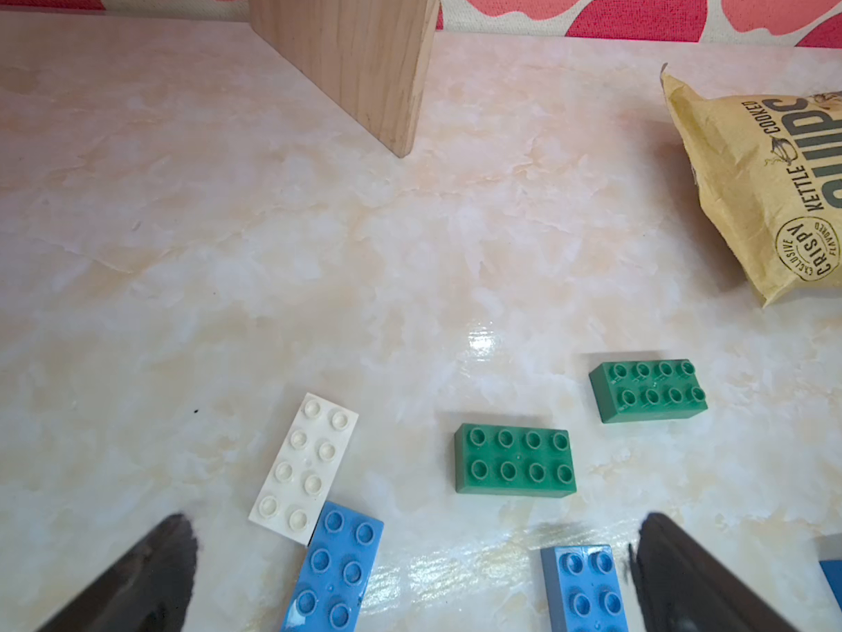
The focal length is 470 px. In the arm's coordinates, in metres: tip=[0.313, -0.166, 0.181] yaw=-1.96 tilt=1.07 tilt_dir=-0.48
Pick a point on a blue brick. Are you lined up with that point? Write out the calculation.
Blue brick: at (327, 594)
Going straight down, the gripper lands at: (368, 574)
Error right in the image ~ -0.019 m
Error up in the image ~ -0.008 m
Image right, in the arm's axes = (cos(yaw), sin(yaw)) = (cos(-1.96), sin(-1.96)) = (-0.379, -0.925)
Image up, in the arm's axes = (-sin(yaw), cos(yaw)) = (0.925, -0.379)
Move = error right * image right + error up * image up = -0.019 * (-0.379, -0.925) + (-0.008) * (0.925, -0.379) = (0.000, 0.021) m
New position = tip + move = (0.313, -0.166) + (0.000, 0.021) = (0.313, -0.145) m
Length of the move = sqrt(0.000**2 + 0.021**2) = 0.021 m
Lined up (within 0.02 m)? 0.021 >= 0.02, so no
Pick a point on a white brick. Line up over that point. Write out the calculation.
White brick: at (305, 470)
Going straight down, the gripper lands at: (368, 574)
Error right in the image ~ -0.035 m
Error up in the image ~ 0.042 m
Image right, in the arm's axes = (cos(yaw), sin(yaw)) = (cos(-1.96), sin(-1.96)) = (-0.379, -0.925)
Image up, in the arm's axes = (-sin(yaw), cos(yaw)) = (0.925, -0.379)
Move = error right * image right + error up * image up = -0.035 * (-0.379, -0.925) + 0.042 * (0.925, -0.379) = (0.052, 0.016) m
New position = tip + move = (0.313, -0.166) + (0.052, 0.016) = (0.365, -0.150) m
Length of the move = sqrt(0.052**2 + 0.016**2) = 0.054 m
Lined up before moving (within 0.02 m)? 0.054 >= 0.02, so no
